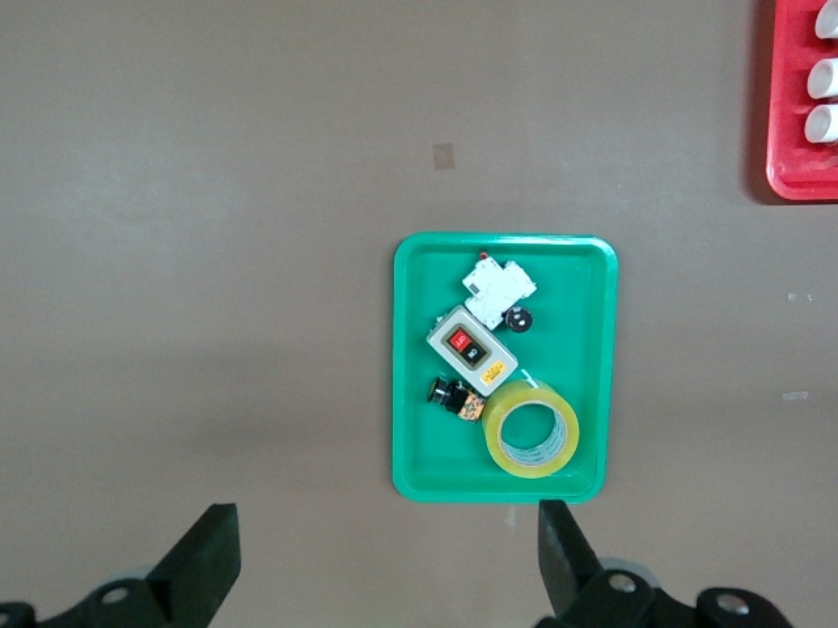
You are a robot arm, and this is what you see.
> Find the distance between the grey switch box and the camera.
581 mm
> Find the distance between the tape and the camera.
648 mm
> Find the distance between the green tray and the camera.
628 mm
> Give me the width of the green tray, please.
266 mm
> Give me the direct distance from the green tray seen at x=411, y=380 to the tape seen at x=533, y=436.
173 mm
